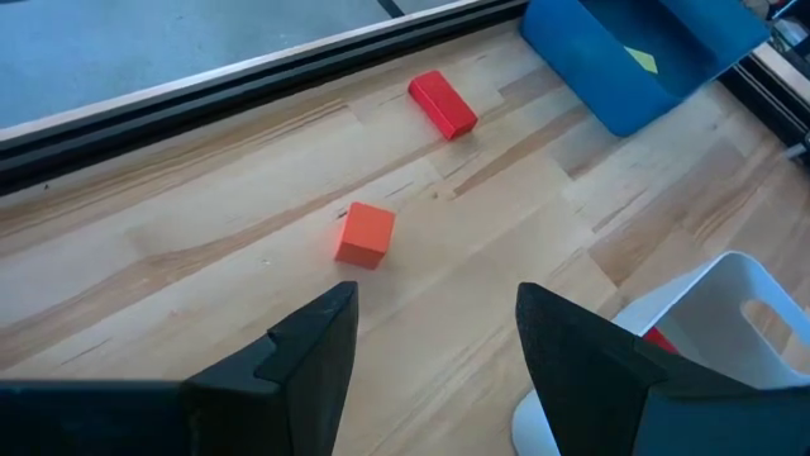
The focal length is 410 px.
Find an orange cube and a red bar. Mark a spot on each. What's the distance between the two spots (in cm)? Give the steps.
Orange cube: pixel (367, 232), depth ≈ 25.7 cm
Red bar: pixel (432, 90), depth ≈ 35.1 cm
Gap in the image plane ≈ 13.0 cm
Depth gap = 35.1 - 25.7 = 9.4 cm
Straight-line distance = √(gap in the image plane² + depth gap²) = √(13.0² + 9.4²) = 16.0 cm
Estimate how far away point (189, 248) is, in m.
0.253
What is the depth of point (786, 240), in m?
0.421
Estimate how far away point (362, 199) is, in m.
0.302
